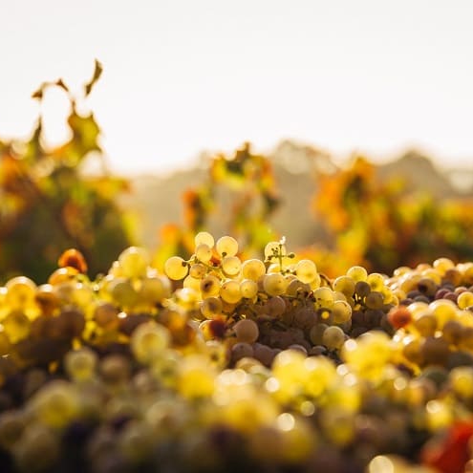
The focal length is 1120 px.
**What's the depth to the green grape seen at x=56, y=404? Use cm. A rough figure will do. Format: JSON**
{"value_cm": 32}

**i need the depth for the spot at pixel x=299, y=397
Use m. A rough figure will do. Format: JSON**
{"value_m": 0.34}

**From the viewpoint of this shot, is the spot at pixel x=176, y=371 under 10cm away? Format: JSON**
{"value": false}

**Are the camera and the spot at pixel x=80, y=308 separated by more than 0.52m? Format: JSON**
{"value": false}

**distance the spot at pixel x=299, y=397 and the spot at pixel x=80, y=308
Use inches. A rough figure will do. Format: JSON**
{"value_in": 4}

